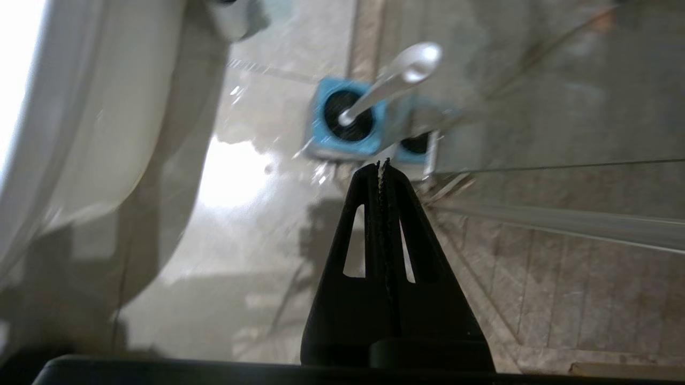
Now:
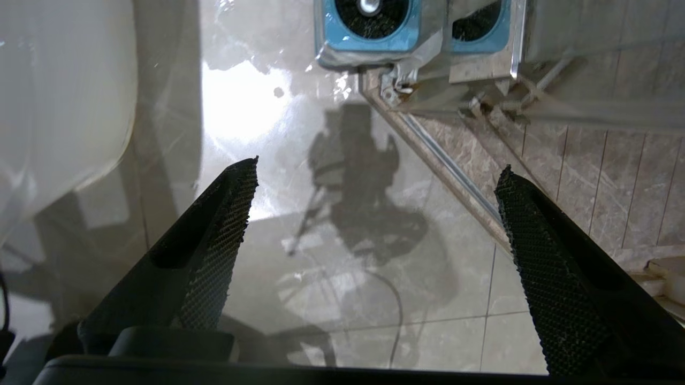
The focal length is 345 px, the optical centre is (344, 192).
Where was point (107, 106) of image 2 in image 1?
[128, 157]
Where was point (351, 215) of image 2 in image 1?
[312, 282]
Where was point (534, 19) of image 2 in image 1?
[442, 148]
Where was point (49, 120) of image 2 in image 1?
[89, 160]
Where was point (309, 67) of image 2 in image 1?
[296, 155]
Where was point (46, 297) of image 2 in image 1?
[10, 319]
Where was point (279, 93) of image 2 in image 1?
[268, 170]
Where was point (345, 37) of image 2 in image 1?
[326, 138]
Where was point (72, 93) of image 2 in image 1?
[110, 143]
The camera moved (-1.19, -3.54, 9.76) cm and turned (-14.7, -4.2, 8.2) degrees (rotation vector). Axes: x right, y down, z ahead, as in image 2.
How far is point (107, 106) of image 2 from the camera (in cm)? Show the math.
Match in image 1: (128, 157)
Lens distortion: small
With the camera's turn undone = (128, 157) rotated by (14.7, 4.2, -8.2) degrees = (143, 98)
Shift in x = 143 - 107 = 36 px
Pixels from centre = 143 - 344 = -201 px
Depth = (focal length * move right - pixels from centre * move ahead) / shift = (345 * (-1.19) - (-201) * 9.76) / 36 = (-410.55 - (-1961.76)) / 36 = 1551.21 / 36 = 43.1 cm
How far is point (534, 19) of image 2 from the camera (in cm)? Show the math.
Match in image 1: (442, 148)
Lens distortion: small
With the camera's turn undone = (442, 148) rotated by (14.7, 4.2, -8.2) degrees = (464, 33)
Shift in x = 464 - 534 = -70 px
Pixels from centre = 464 - 344 = 120 px
Depth = (focal length * move right - pixels from centre * move ahead) / shift = (345 * (-1.19) - 120 * 9.76) / (-70) = (-410.55 - 1171.2) / (-70) = -1581.75 / (-70) = 22.6 cm
